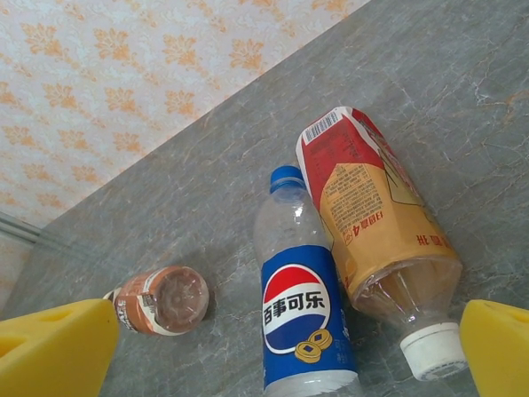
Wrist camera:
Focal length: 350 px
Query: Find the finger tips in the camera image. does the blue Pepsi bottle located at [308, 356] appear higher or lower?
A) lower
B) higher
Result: A) lower
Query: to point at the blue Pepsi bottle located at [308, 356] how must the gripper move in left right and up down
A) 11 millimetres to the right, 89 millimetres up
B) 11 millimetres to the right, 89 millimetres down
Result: B) 11 millimetres to the right, 89 millimetres down
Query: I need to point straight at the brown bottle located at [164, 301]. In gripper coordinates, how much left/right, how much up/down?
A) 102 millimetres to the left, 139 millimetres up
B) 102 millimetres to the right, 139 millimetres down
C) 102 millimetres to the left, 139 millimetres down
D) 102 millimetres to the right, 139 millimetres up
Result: C) 102 millimetres to the left, 139 millimetres down
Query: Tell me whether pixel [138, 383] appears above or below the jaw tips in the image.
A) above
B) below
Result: B) below
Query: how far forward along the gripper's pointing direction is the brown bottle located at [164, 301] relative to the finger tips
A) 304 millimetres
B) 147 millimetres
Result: B) 147 millimetres
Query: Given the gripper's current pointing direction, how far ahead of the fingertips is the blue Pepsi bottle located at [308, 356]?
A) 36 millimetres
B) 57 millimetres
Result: B) 57 millimetres
